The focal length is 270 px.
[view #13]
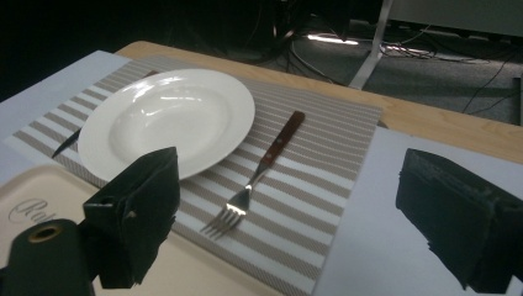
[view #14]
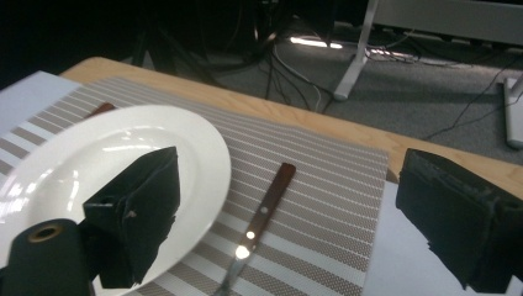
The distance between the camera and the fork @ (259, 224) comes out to 9.4 inches.
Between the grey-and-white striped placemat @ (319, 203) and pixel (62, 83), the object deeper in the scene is pixel (62, 83).
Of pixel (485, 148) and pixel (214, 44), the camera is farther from pixel (214, 44).
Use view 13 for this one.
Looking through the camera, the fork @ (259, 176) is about 11.8 inches away.
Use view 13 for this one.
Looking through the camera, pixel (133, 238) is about 2.6 inches away.
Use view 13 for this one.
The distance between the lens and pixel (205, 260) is 9.2 inches.
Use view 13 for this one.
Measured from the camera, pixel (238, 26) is 57.9 inches away.
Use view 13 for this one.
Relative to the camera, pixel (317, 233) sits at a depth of 9.9 inches.
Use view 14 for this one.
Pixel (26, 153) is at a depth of 12.6 inches.
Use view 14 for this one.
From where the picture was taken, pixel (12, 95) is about 16.0 inches away.
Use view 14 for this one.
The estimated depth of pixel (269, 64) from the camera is 64.1 inches.
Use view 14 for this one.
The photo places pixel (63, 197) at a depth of 10.3 inches.
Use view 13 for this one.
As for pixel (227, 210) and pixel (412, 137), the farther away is pixel (412, 137).
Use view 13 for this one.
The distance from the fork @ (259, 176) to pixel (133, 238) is 9.3 inches.
